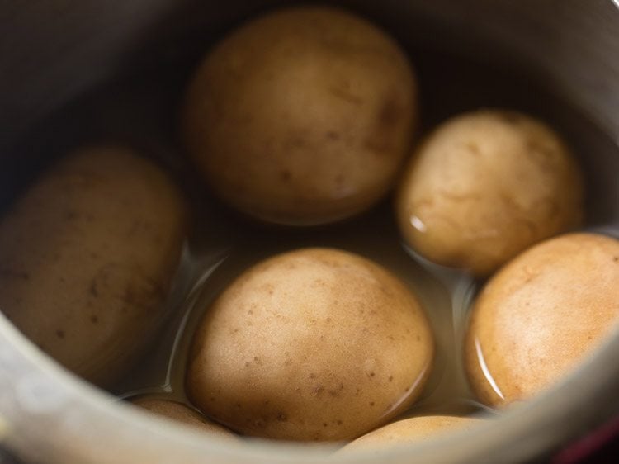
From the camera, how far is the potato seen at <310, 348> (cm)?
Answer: approx. 36.3 cm
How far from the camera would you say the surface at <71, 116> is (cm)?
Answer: approx. 44.2 cm
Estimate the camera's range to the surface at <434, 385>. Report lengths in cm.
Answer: approx. 39.2 cm
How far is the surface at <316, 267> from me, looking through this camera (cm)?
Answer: approx. 38.6 cm
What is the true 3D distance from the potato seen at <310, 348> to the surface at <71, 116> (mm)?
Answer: approx. 133 mm
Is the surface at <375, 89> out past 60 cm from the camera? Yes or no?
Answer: no
